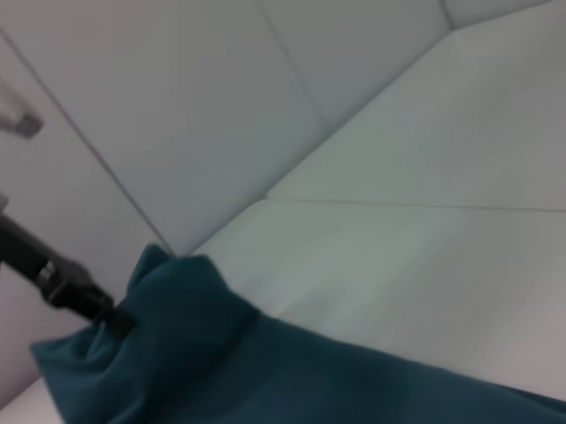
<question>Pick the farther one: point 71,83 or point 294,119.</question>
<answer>point 294,119</answer>
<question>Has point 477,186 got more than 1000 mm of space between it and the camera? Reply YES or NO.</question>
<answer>NO</answer>
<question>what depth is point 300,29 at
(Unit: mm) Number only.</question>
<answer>973</answer>
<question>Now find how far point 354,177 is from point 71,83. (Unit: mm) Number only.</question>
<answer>431</answer>
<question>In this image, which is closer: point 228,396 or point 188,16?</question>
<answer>point 228,396</answer>
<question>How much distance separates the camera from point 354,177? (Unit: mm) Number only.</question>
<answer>775</answer>
